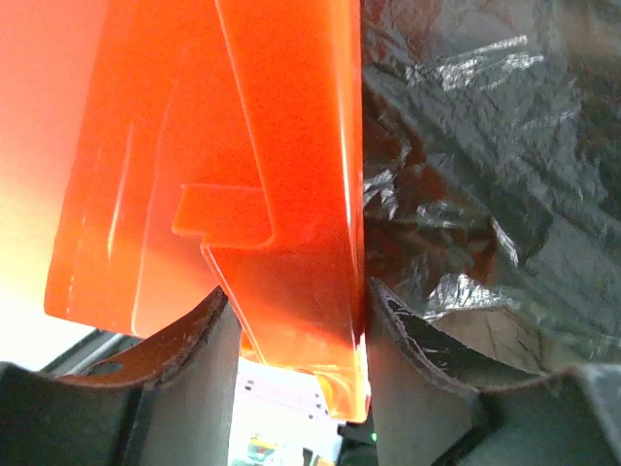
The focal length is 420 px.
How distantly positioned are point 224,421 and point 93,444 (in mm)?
62

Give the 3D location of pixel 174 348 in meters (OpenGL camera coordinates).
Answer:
(-0.028, -0.023, -0.084)

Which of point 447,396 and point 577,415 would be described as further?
point 447,396

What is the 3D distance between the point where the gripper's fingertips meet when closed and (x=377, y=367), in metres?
0.049

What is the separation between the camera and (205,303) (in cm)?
11.4

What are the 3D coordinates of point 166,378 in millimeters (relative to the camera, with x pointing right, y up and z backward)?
(-23, -23, -66)

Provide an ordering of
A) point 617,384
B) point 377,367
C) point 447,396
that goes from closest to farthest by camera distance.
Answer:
point 617,384
point 447,396
point 377,367

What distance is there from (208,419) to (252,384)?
45.6cm

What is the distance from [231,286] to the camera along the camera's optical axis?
12.5cm

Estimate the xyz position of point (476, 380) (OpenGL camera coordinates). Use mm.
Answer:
(26, -23, -64)

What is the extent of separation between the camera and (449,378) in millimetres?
63

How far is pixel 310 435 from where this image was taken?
0.495 m

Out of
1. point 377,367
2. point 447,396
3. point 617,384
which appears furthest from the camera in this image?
point 377,367

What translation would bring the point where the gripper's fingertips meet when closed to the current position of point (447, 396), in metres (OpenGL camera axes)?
(0.021, -0.003, 0.094)

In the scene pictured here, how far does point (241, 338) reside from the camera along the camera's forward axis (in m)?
0.133

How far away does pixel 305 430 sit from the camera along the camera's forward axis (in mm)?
497

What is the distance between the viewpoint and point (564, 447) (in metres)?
0.036

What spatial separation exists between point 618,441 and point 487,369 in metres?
0.041

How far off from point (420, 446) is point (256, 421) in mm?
487

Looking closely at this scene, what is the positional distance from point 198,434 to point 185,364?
1.7 cm

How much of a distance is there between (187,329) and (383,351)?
47 millimetres

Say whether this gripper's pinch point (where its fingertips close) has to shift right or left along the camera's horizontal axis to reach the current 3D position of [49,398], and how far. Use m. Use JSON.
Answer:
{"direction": "left", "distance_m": 0.023}

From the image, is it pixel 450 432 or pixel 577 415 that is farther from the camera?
pixel 450 432

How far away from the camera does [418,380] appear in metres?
0.069

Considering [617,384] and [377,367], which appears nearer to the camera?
[617,384]

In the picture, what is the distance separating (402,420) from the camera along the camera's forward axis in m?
0.082
